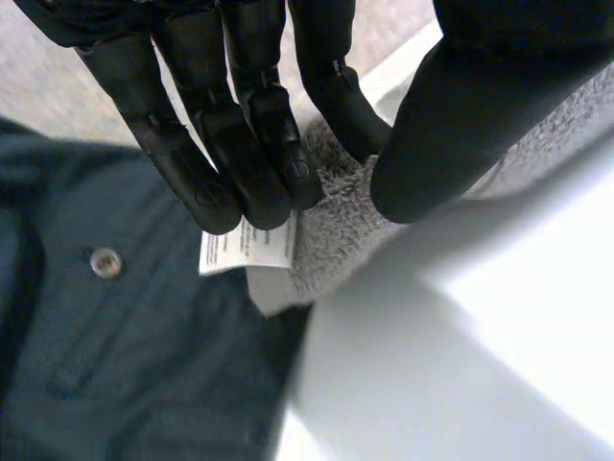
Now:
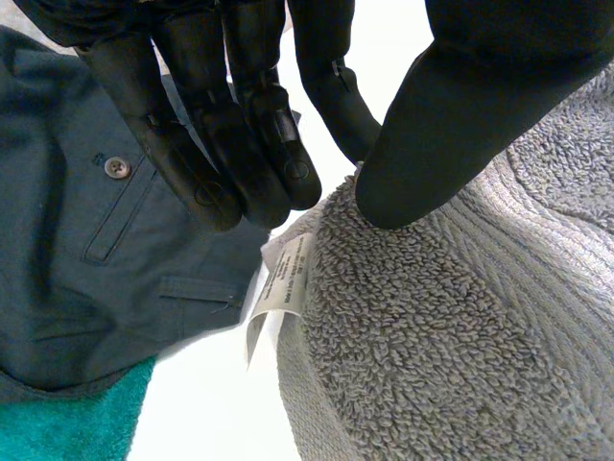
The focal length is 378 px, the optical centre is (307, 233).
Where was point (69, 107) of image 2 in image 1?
[55, 196]
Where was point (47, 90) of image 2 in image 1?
[29, 178]
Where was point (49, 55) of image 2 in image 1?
[35, 139]
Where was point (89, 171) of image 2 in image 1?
[73, 270]
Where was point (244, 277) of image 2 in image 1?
[267, 402]
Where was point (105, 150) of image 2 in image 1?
[94, 243]
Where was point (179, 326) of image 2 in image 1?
out of view
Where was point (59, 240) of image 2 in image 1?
[21, 363]
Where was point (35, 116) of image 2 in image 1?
[11, 208]
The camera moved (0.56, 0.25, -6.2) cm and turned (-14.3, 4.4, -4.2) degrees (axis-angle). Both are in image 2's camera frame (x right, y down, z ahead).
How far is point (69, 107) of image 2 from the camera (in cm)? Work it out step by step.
Same point in image 1: (55, 196)
Lens distortion: small
Without the rotation = (55, 196) rotated by (14.3, -4.4, 4.2) degrees = (-1, 68)
Parallax in x = -1 - 69 = -70 px
Pixels from centre = -1 - 307 = -308 px
Depth = (focal length * move right - pixels from centre * move ahead) / parallax = (378 * 0.56 - (-308) * (-6.2)) / (-70) = (211.68 - 1909.6) / (-70) = -1697.92 / (-70) = 24.3 cm
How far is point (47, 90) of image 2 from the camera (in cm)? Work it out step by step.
Same point in image 1: (29, 178)
Lens distortion: small
Without the rotation = (29, 178) rotated by (14.3, -4.4, 4.2) degrees = (-35, 43)
Parallax in x = -35 - 47 = -82 px
Pixels from centre = -35 - 307 = -342 px
Depth = (focal length * move right - pixels from centre * move ahead) / parallax = (378 * 0.56 - (-342) * (-6.2)) / (-82) = (211.68 - 2120.4) / (-82) = -1908.72 / (-82) = 23.3 cm
